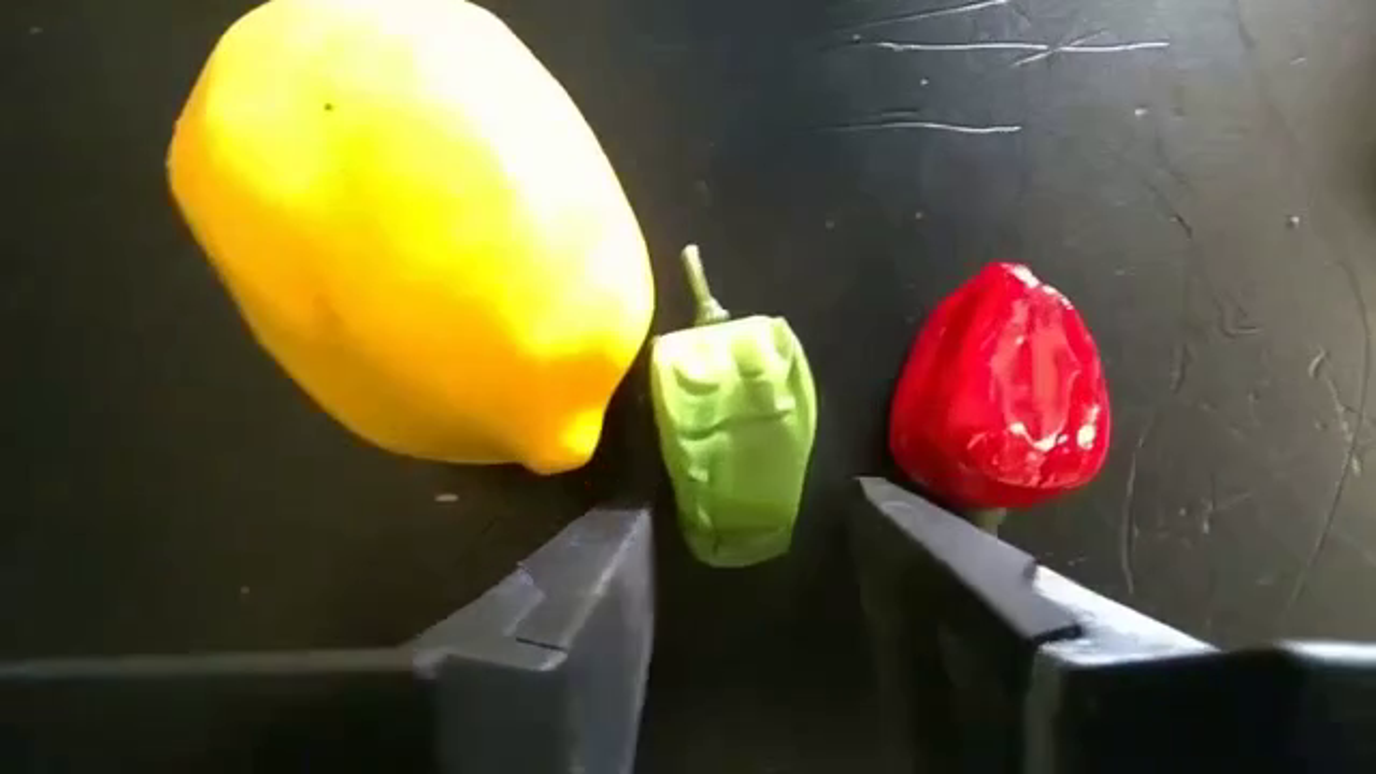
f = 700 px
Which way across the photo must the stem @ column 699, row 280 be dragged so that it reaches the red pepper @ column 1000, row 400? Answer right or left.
Right
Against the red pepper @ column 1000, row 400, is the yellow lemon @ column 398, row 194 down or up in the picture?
Up
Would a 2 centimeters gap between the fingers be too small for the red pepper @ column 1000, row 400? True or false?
True
